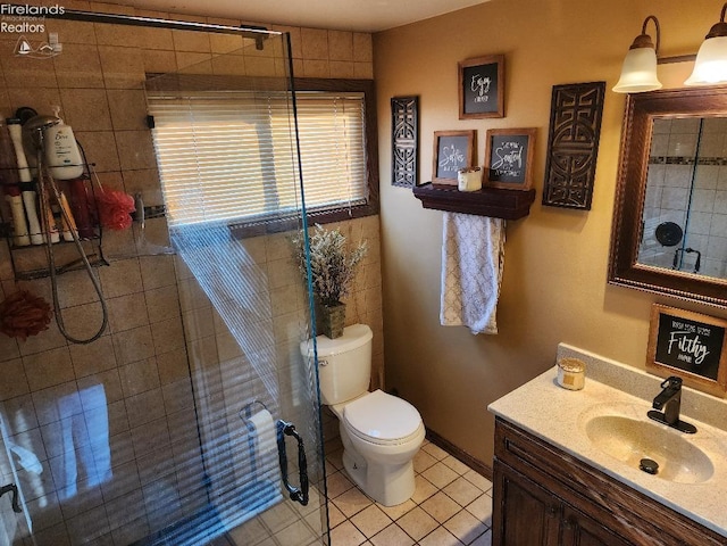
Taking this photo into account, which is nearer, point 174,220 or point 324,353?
point 174,220

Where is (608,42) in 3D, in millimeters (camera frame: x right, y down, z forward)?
(931, -875, 1795)

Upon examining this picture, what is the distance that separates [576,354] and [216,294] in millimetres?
1648

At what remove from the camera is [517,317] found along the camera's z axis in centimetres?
238

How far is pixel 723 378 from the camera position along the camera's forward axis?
1.70 m

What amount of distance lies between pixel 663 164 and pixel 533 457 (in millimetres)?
1196

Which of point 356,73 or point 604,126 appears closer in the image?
point 604,126

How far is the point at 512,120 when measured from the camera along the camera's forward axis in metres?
2.19

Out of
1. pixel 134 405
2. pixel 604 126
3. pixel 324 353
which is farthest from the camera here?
pixel 324 353

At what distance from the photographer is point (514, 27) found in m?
2.08

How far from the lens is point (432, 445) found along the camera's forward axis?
3.06 meters

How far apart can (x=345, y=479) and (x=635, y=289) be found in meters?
1.93

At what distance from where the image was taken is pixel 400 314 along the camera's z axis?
3076 mm

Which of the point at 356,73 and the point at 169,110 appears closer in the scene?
the point at 169,110

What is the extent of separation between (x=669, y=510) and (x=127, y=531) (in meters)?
2.28

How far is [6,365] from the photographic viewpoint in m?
1.85

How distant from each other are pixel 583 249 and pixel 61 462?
2427mm

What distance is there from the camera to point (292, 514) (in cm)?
202

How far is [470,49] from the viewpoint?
227 cm

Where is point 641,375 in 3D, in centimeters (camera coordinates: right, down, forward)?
(113, 42, 192)

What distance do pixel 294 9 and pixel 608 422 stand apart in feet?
7.22

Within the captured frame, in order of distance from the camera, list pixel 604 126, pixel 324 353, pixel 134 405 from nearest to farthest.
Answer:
pixel 604 126, pixel 134 405, pixel 324 353

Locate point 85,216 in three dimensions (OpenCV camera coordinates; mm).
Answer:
(-1103, -223, 1874)
